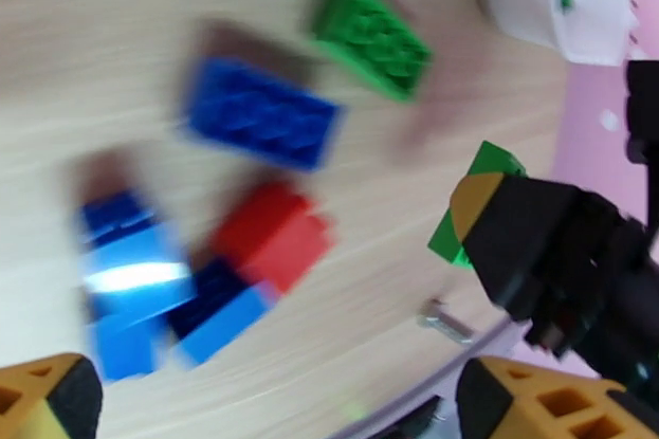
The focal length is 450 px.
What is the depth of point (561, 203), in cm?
14.8
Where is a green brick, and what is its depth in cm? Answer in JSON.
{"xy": [358, 30], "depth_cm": 19.0}
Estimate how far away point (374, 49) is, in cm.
19.8
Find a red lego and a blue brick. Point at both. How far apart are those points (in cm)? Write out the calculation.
Red lego: pixel (273, 237), depth ≈ 18.4 cm
Blue brick: pixel (240, 108), depth ≈ 17.1 cm
Difference in the image plane ≈ 5.3 cm
Depth difference = 18.4 - 17.1 = 1.3 cm
Total distance = √(difference in the image plane² + depth difference²) = √(5.3² + 1.3²) = 5.5 cm
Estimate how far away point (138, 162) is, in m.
0.173
